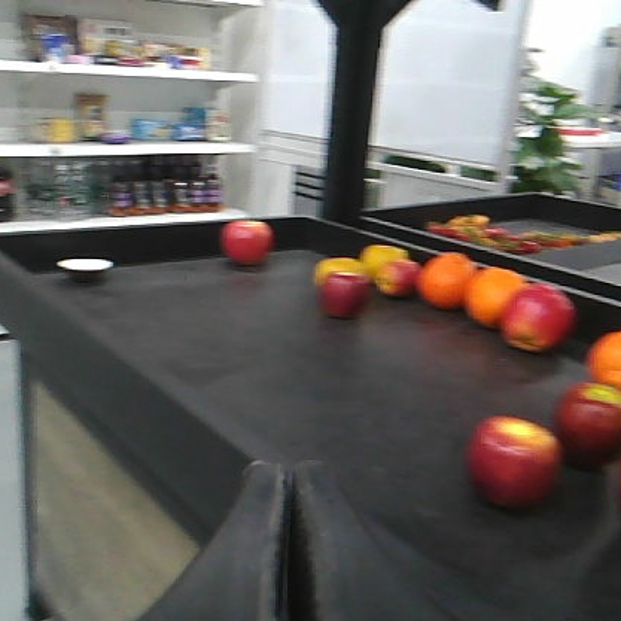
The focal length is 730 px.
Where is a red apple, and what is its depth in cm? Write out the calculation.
Pixel: (511, 453)
Opposite edges: (501, 506), (523, 420)
Apparent span = sqrt((523 - 501)**2 + (506 - 420)**2) = 89 px
Actual span ~ 8.1 cm
Depth = focal length * actual span / apparent span = 730 * 8.1 / 89 = 66.4 cm
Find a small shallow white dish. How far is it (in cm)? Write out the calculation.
Pixel: (81, 268)
Opposite edges: (63, 270), (107, 270)
Apparent span = 107 - 63 = 44 px
Actual span ~ 6.2 cm
Depth = focal length * actual span / apparent span = 730 * 6.2 / 44 = 102.9 cm
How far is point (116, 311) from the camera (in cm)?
98.3
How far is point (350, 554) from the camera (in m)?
0.09
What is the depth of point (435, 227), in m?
1.47
